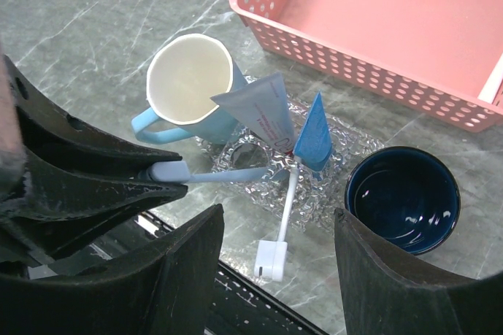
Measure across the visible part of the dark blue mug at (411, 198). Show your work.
Real size ≈ 8.8 cm
Edges: (357, 166), (454, 224)
Size in pixels = √((454 - 357)² + (224 - 166)²) = 113 px
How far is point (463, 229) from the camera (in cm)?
32.4
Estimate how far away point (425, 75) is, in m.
0.350
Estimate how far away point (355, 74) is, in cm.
33.2
